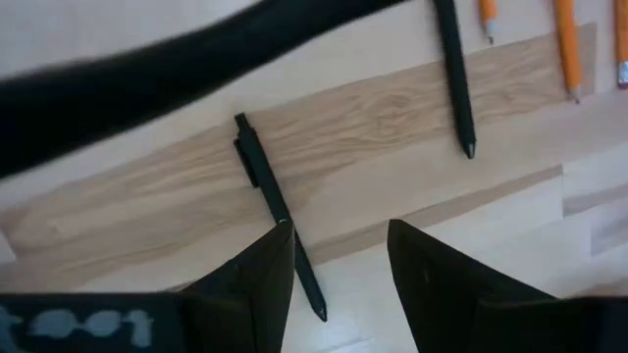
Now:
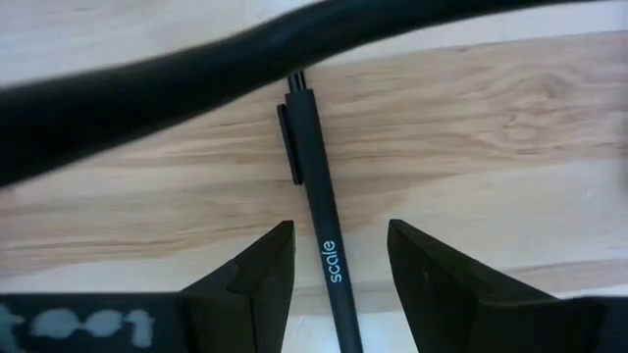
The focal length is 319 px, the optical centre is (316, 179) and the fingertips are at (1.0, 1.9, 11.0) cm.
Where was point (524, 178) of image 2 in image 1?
[394, 158]
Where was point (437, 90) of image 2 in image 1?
[330, 114]
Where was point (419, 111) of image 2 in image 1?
[322, 128]
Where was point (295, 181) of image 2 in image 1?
[254, 185]
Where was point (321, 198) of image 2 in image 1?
[272, 194]
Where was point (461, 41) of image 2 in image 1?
[336, 83]
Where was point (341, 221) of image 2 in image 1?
[287, 206]
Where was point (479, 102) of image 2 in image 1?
[358, 116]
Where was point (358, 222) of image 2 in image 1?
[298, 204]
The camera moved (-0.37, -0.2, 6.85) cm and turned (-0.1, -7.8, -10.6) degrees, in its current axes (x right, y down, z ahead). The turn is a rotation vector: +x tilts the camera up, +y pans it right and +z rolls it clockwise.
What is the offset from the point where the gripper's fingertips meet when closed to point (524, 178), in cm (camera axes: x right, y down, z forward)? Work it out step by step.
Same point in image 1: (394, 158)
Lens distortion: small
With the camera's turn undone = (394, 158) rotated by (0.1, 7.8, 10.6) degrees = (444, 176)
Disparity in x = 444 - 524 = -80 px
Pixels from centre = 444 - 316 = 128 px
Depth = (focal length * move right - pixels from centre * move ahead) / disparity = (319 * (-0.37) - 128 * 6.85) / (-80) = (-118.03 - 876.8) / (-80) = -994.83 / (-80) = 12.4 cm
Right of the camera = (x - centre x) * depth / focal length = (524 - 316) * 12.4 / 319 = 8.1 cm
Down from the camera = (y - centre y) * depth / focal length = (178 - 179) * 12.4 / 319 = 0.0 cm
From the fingertips = (right, down, depth) - fingertips = (8.1, 0.0, 12.4) - (1.0, 1.9, 11.0) = (7.1, -1.9, 1.4) cm
Between the fingers? no
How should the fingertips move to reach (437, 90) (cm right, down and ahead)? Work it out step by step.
Same point in image 1: (330, 114)
Lens distortion: small
With the camera's turn undone = (330, 114) rotated by (0.1, 7.8, 10.6) degrees = (386, 120)
Disparity in x = 386 - 437 = -51 px
Pixels from centre = 386 - 316 = 70 px
Depth = (focal length * move right - pixels from centre * move ahead) / disparity = (319 * (-0.37) - 70 * 6.85) / (-51) = (-118.03 - 479.5) / (-51) = -597.53 / (-51) = 11.7 cm
Right of the camera = (x - centre x) * depth / focal length = (437 - 316) * 11.7 / 319 = 4.4 cm
Down from the camera = (y - centre y) * depth / focal length = (90 - 179) * 11.7 / 319 = -3.3 cm
From the fingertips = (right, down, depth) - fingertips = (4.4, -3.3, 11.7) - (1.0, 1.9, 11.0) = (3.4, -5.2, 0.7) cm
Between the fingers? no
